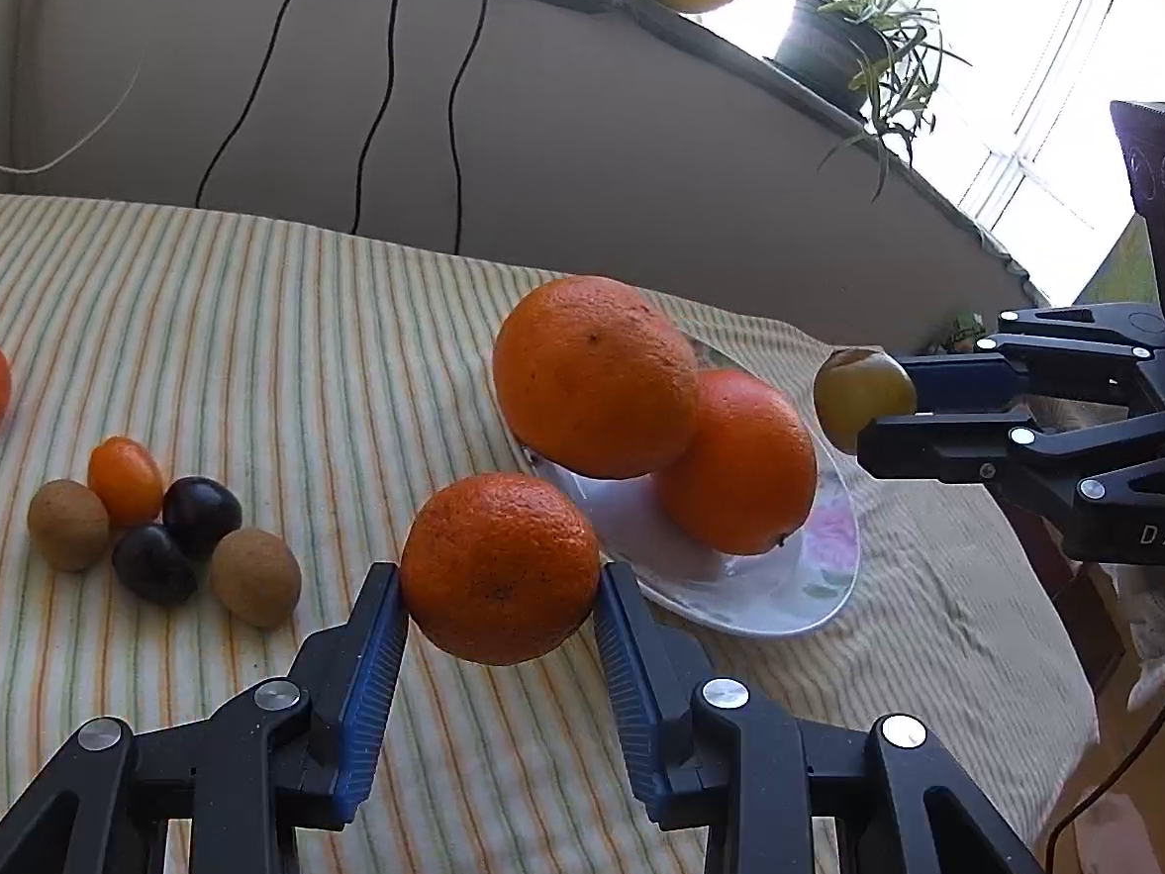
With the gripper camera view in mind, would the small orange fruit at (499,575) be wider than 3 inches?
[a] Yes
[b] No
b

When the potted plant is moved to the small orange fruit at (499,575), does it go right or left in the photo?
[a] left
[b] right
a

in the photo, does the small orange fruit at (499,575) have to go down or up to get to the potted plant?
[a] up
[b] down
a

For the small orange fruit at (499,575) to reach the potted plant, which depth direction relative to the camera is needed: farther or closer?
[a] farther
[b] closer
a

